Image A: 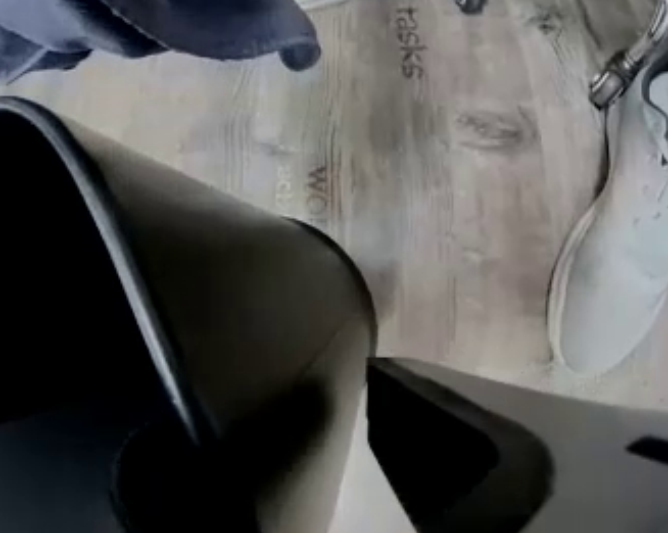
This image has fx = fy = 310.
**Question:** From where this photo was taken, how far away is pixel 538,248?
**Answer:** Depth: 10.3 in.

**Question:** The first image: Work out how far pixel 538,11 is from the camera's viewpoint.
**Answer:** It's 9.7 in away.

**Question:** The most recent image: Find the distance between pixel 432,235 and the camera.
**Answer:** Approximately 11.0 in.

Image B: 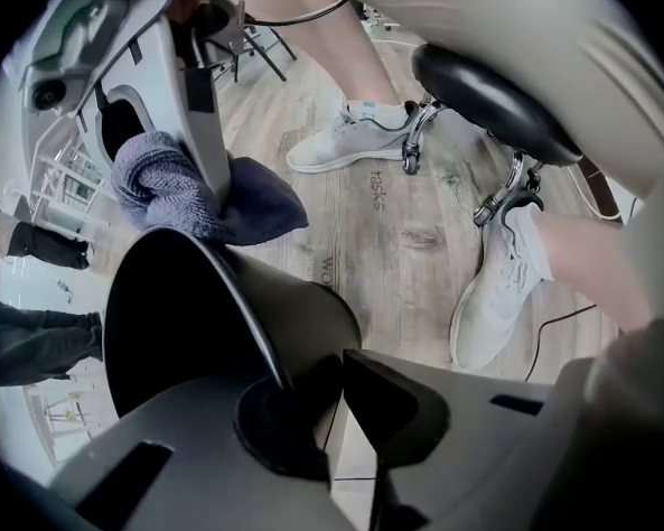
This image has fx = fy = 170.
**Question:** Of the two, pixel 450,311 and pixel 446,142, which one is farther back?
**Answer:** It would be pixel 446,142.

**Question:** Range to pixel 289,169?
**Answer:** I'd say 15.4 in.

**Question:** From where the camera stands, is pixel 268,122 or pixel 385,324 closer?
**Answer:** Going with pixel 385,324.

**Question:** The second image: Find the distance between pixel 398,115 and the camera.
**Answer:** Somewhere near 9.6 in.

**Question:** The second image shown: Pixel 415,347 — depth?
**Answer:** Estimated at 10.0 in.

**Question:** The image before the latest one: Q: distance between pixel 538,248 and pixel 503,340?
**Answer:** Roughly 3.6 in.

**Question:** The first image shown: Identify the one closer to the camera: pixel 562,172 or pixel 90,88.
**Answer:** Should be pixel 562,172.

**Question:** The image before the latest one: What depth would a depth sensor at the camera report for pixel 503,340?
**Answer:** Roughly 10.6 in.

